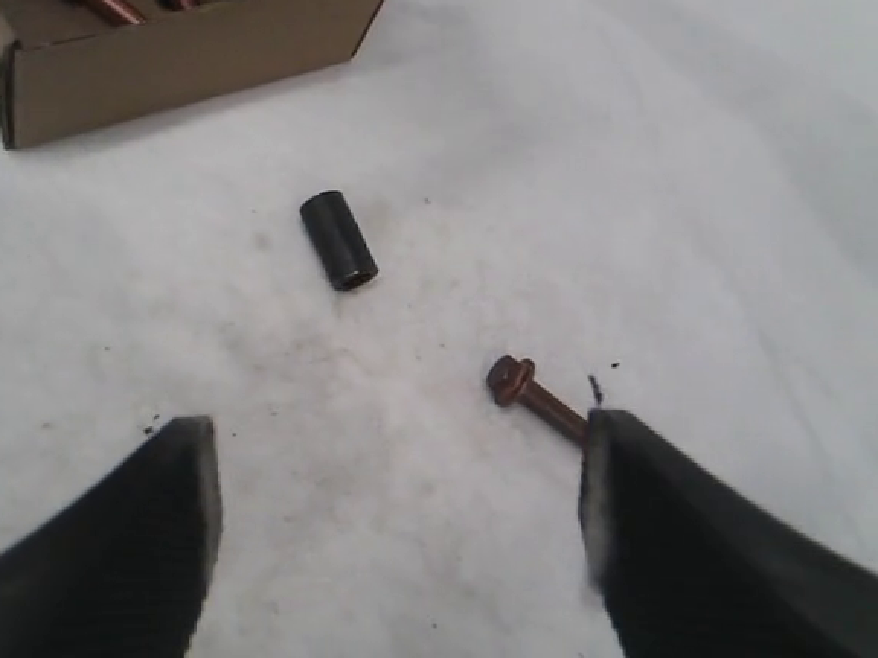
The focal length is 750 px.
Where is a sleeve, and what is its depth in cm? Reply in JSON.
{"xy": [339, 239], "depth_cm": 27.2}
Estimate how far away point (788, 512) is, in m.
0.315
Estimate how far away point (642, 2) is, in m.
0.461
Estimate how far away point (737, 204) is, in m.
0.409
